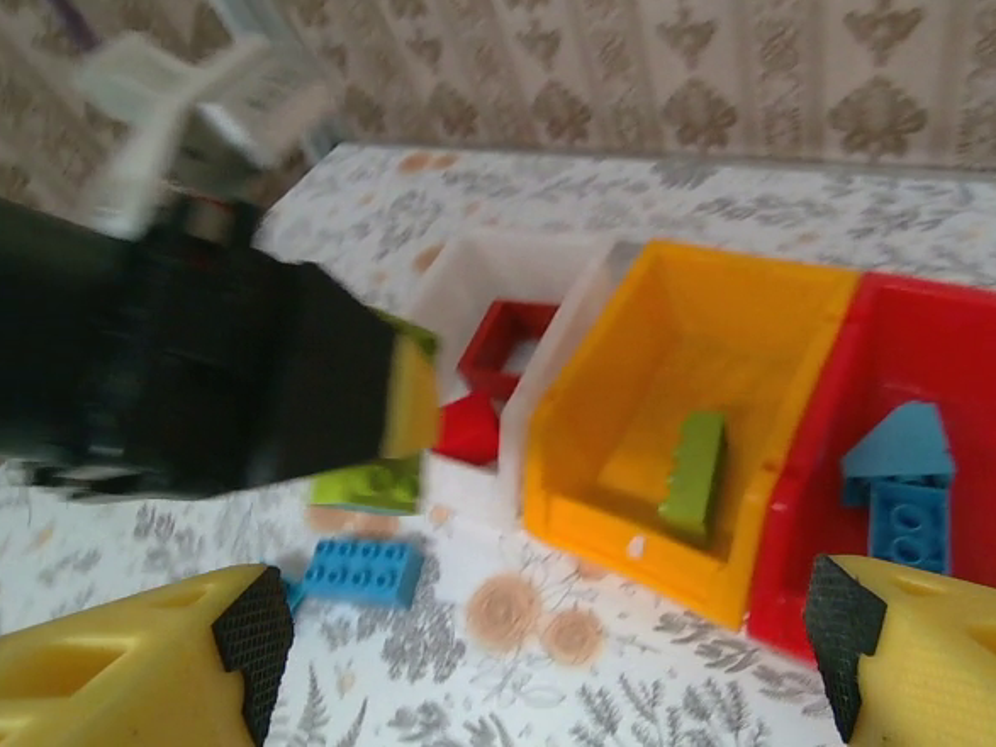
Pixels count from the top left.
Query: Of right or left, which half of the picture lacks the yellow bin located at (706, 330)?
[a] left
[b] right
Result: a
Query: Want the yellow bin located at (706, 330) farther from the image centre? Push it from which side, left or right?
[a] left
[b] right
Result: a
